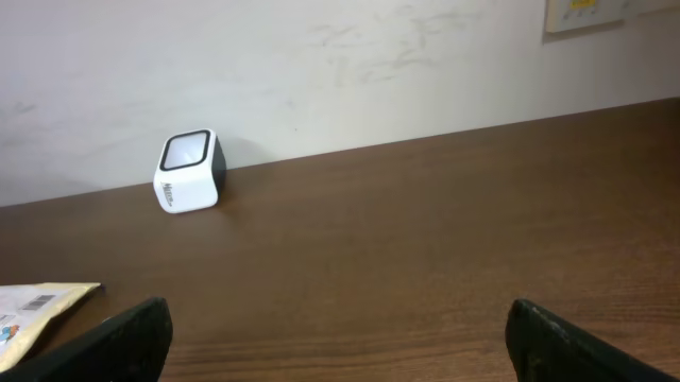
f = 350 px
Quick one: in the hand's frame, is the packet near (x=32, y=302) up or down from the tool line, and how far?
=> Move the gripper 6.8in down.
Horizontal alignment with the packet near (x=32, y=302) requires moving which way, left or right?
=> Left, I think.
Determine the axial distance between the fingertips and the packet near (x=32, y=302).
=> It's 7.4in.
